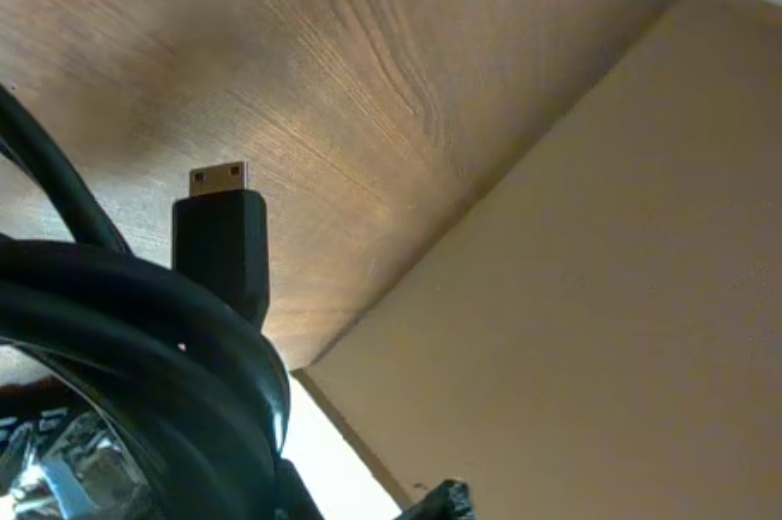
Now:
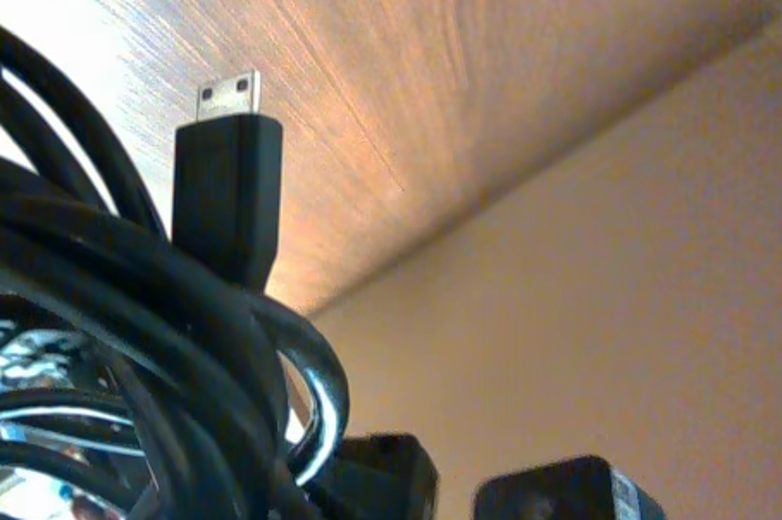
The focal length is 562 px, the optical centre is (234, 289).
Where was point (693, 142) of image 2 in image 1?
[657, 96]
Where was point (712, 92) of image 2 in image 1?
[662, 47]
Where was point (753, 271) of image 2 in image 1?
[748, 204]
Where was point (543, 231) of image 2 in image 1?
[537, 210]
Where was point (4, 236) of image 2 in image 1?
moved
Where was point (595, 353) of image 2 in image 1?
[616, 315]
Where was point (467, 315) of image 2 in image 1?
[485, 305]
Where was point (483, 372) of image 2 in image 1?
[513, 357]
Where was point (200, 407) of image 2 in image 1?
moved
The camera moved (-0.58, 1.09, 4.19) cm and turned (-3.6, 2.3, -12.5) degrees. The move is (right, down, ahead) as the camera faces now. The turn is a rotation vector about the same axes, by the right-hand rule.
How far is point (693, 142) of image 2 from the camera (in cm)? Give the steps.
Match in image 1: (657, 96)
Lens distortion: small
With the camera's turn undone = (657, 96) rotated by (3.6, -2.3, 12.5) degrees = (665, 156)
Shift in x = 665 - 693 = -28 px
Pixels from centre = 665 - 234 = 431 px
Depth = (focal length * move right - pixels from centre * move ahead) / shift = (562 * (-0.58) - 431 * 4.19) / (-28) = (-325.96 - 1805.89) / (-28) = -2131.85 / (-28) = 76.1 cm
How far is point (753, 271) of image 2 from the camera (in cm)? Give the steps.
Match in image 1: (748, 204)
Lens distortion: too large to triangulate
Depth by eye ≈ 71.4 cm
